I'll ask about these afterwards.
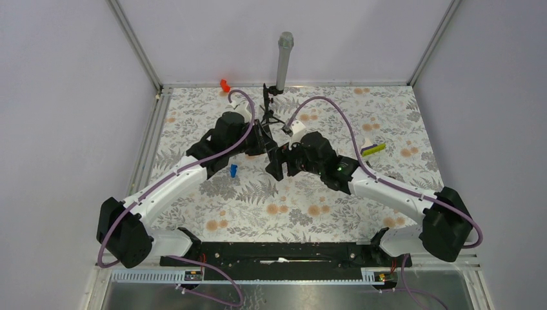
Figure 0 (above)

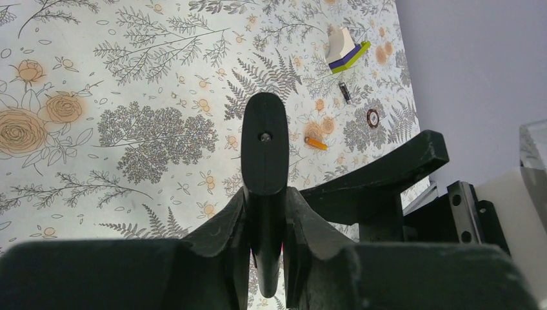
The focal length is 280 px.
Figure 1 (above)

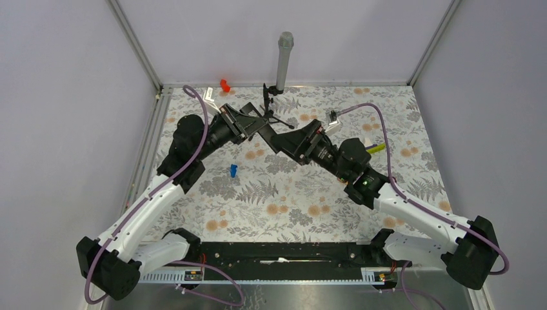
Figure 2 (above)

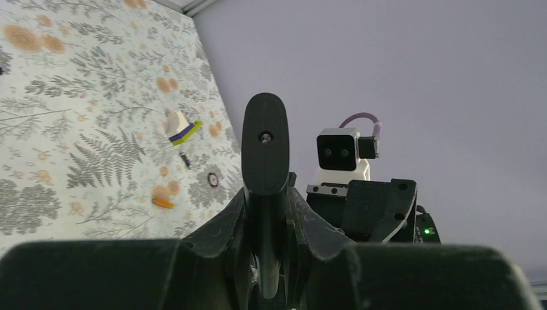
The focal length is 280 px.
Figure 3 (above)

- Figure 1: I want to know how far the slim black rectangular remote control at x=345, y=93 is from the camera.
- Maybe 51.1 cm.
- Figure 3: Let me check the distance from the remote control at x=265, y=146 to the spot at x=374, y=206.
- About 19.8 cm, straight-line.
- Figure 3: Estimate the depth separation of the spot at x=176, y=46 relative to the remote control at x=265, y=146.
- by 64.7 cm
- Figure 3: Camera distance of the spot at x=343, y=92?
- It's 77.0 cm away.
